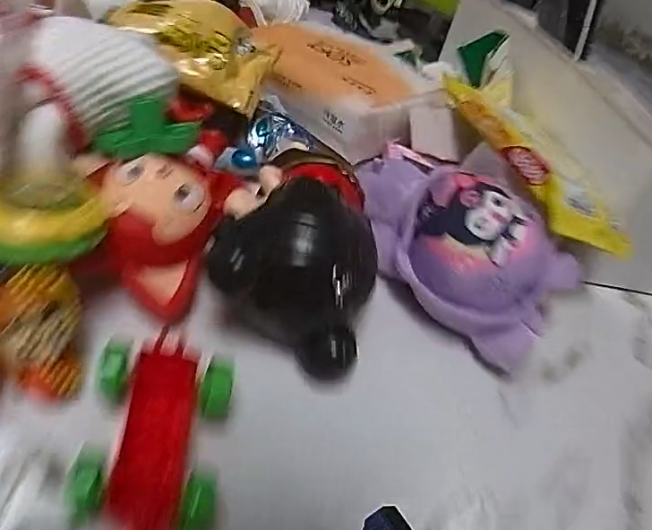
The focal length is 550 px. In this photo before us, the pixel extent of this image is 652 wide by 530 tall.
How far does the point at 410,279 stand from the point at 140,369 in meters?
0.12

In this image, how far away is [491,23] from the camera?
36.6cm

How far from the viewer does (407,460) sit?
188 mm

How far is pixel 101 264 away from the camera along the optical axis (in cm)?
17.8

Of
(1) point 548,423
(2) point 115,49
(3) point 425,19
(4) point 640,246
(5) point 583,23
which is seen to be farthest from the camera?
(3) point 425,19

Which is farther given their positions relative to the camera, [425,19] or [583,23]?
[425,19]

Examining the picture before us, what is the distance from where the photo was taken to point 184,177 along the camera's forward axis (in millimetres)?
187

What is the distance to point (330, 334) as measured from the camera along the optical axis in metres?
0.19

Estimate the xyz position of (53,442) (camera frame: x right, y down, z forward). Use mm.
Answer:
(-83, 53, 148)

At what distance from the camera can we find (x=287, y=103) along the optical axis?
30.6 cm

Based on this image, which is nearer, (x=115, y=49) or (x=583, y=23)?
(x=115, y=49)

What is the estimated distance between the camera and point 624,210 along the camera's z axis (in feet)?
0.90

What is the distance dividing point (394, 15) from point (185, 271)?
421 mm

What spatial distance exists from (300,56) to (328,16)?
0.24m

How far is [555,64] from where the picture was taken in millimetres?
308

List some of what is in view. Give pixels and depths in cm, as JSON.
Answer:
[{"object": "yellow snack bag", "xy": [537, 182], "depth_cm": 24.2}, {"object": "tissue box", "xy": [340, 83], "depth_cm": 29.1}, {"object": "black round toy", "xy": [295, 254], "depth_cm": 17.8}, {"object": "purple plush", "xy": [466, 245], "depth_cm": 21.4}]

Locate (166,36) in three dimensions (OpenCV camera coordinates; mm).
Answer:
(-65, -106, 228)

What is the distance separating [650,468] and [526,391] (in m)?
0.09
